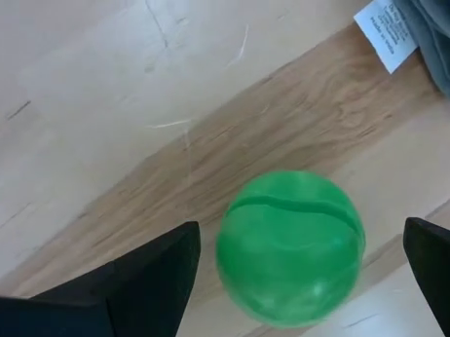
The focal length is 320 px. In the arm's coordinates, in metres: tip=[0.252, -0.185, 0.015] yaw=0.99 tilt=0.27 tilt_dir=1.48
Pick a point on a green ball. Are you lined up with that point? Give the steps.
Green ball: pixel (289, 246)
Going straight down, the gripper lands at: (301, 233)
Gap right in the image ≈ -0.011 m
Gap up in the image ≈ 0.005 m (as if seen from straight overhead; perspective puts the point's pixel below the landing spot)
Image right, in the arm's axes = (cos(yaw), sin(yaw)) = (cos(0.99), sin(0.99)) = (0.549, 0.836)
Image up, in the arm's axes = (-sin(yaw), cos(yaw)) = (-0.836, 0.549)
Move = gap right × image right + gap up × image up = -0.011 × (0.549, 0.836) + 0.005 × (-0.836, 0.549) = (-0.010, -0.006) m
Target = tip + move = (0.252, -0.185) + (-0.010, -0.006) = (0.242, -0.191) m
Length of the move = √((-0.010)² + (-0.006)²) = 0.012 m
Lined up (within 0.02 m)? 0.012 < 0.02, so yes
